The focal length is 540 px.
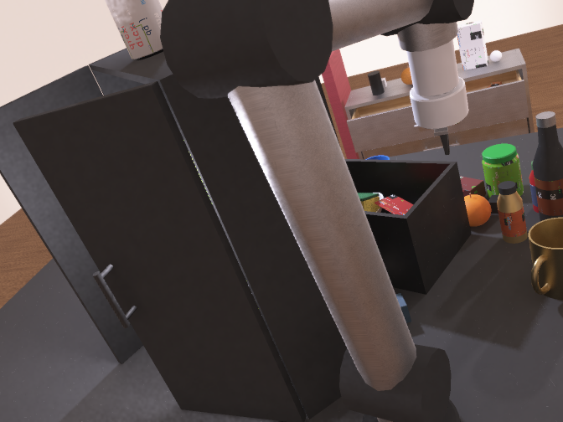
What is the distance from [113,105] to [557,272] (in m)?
0.716

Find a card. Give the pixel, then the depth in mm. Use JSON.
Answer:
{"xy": [395, 204], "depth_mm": 1093}

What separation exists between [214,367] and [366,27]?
55.3 centimetres

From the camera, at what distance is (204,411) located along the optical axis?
36.44 inches

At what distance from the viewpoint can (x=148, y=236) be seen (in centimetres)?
72.7

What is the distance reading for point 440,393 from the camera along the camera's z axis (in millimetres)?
689

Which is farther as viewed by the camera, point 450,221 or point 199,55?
point 450,221

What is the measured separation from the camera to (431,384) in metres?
0.666

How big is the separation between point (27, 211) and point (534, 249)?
2.848ft

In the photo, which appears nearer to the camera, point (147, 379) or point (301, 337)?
point (301, 337)

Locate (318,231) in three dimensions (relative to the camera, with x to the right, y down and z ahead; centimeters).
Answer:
(3.7, 2.0, 53.3)

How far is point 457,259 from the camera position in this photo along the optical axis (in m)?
1.068

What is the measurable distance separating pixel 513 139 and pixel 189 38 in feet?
3.893

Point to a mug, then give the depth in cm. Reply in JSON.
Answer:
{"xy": [562, 264], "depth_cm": 86.0}

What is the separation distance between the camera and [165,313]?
81.0 cm

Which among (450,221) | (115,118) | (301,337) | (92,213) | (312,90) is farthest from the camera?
(450,221)

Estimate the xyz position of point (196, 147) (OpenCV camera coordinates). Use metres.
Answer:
(-0.101, -0.075, 0.636)

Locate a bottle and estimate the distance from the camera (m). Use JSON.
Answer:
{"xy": [552, 172], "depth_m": 0.981}

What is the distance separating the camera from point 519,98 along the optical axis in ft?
6.540

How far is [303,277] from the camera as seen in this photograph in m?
0.765
